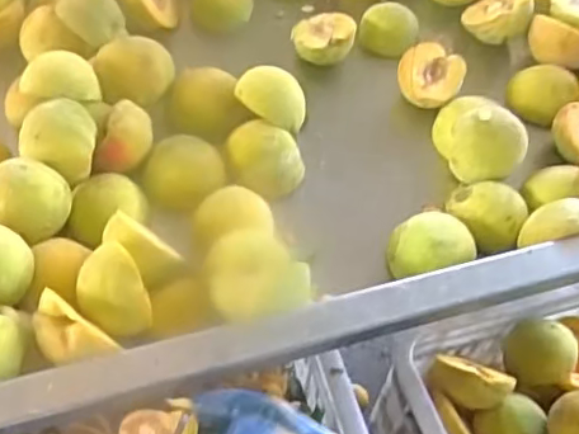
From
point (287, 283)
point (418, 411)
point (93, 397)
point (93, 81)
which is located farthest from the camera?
point (418, 411)

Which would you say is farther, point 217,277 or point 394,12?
point 394,12

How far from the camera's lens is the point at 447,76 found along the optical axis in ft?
1.917

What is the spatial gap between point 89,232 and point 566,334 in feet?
1.370

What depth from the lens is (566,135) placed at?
0.556 metres

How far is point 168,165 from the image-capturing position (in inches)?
20.59

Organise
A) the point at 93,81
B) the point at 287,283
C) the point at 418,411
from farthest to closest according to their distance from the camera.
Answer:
the point at 418,411 > the point at 93,81 > the point at 287,283

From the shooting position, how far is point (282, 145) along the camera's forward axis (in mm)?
525

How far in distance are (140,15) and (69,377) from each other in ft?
1.114

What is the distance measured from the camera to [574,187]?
52.5 centimetres

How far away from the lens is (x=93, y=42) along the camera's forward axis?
0.556m

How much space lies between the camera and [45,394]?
0.391 m

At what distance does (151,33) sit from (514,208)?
1.125ft

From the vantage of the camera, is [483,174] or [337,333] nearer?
[337,333]

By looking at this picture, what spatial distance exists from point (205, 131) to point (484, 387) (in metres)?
0.307

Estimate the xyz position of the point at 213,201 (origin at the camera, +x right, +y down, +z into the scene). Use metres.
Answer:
(-0.053, -0.011, 0.502)

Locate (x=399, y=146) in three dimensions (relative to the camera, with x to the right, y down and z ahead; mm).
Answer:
(92, -59, 601)

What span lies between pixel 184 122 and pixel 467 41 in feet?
0.927

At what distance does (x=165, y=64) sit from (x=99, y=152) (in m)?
0.095

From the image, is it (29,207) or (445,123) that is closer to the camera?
(29,207)

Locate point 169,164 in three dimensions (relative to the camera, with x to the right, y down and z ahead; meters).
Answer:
(-0.088, -0.039, 0.523)

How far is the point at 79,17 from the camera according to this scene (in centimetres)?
55.0

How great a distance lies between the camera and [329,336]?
1.385ft
